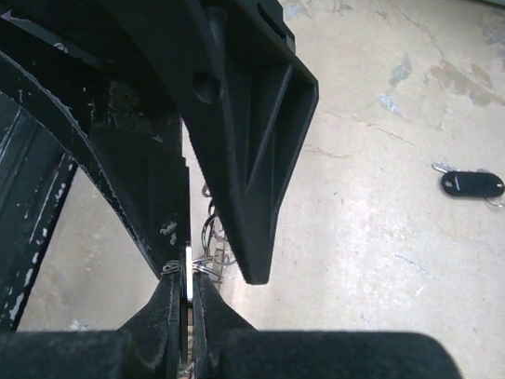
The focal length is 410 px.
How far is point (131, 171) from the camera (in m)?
0.16
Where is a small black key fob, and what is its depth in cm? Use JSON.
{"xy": [468, 184], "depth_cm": 32.0}
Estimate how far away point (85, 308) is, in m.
0.29
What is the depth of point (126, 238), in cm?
31.0
